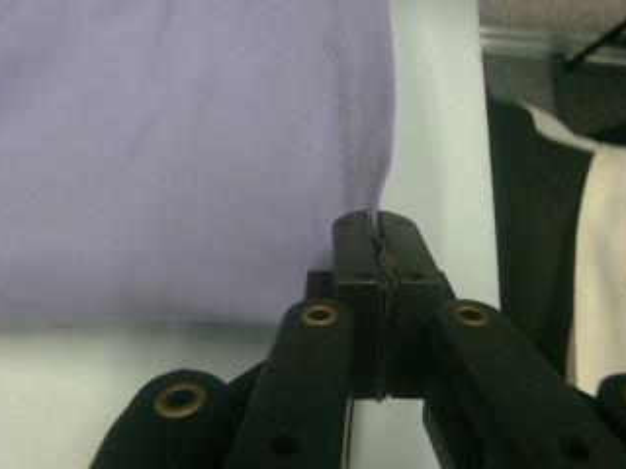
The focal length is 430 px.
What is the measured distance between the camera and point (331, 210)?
0.15m

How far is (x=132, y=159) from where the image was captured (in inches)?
6.30

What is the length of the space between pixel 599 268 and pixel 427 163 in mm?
85

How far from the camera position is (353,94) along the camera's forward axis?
6.55 inches

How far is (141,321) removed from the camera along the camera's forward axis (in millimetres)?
133

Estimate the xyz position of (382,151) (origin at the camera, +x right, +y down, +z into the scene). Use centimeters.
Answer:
(2.4, -2.9, 14.6)

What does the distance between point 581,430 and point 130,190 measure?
0.15 m

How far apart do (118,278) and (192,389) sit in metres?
0.08

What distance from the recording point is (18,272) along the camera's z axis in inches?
5.22

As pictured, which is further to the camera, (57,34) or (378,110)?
(57,34)

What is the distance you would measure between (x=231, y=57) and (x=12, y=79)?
86 mm

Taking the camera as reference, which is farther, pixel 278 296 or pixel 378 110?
pixel 378 110

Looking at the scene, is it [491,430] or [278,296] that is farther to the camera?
[278,296]

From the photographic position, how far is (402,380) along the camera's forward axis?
3.15 inches

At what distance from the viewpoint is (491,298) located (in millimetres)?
133

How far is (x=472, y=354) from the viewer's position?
61mm

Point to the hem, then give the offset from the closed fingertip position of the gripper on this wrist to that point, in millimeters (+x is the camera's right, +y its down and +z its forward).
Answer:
(360, 184), offset (2, -24, 29)

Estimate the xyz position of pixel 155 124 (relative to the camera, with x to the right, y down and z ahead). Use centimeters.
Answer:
(-6.1, -4.3, 16.7)
